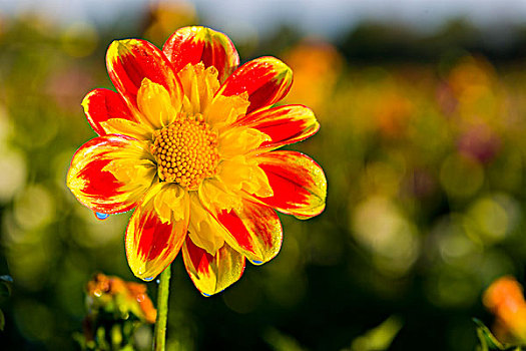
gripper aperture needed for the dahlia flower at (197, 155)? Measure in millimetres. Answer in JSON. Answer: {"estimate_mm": 80}
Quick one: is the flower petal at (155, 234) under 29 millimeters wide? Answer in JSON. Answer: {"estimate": true}
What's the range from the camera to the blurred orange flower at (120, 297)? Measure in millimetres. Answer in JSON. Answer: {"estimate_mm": 305}
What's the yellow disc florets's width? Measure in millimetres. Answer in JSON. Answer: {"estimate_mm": 23}
